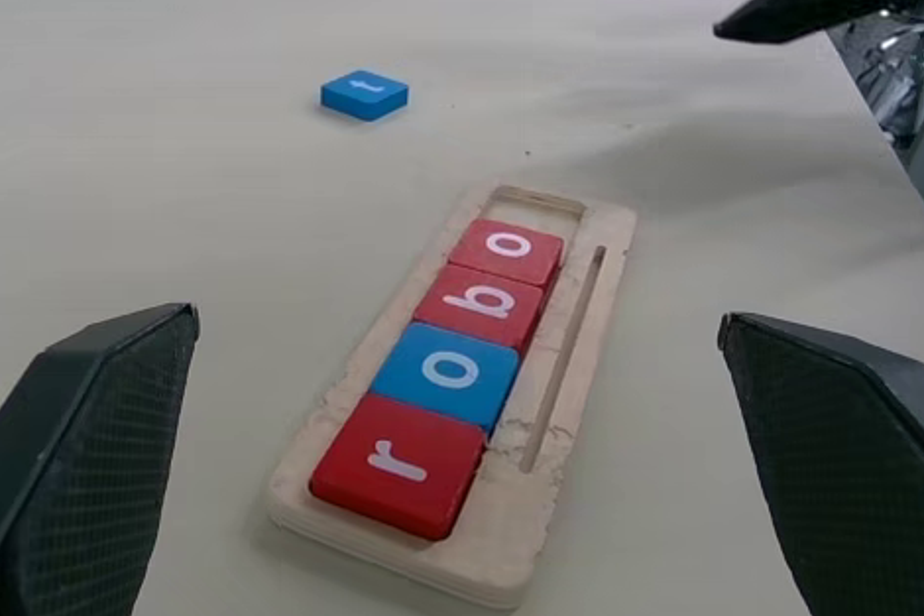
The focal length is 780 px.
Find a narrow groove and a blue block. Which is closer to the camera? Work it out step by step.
Narrow groove: pixel (600, 252), depth ≈ 28.5 cm
Blue block: pixel (439, 370), depth ≈ 21.4 cm
Comparison: 21.4 < 28.5
Closer: blue block
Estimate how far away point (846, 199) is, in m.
0.344
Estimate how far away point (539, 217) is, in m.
0.303
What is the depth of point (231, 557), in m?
0.179
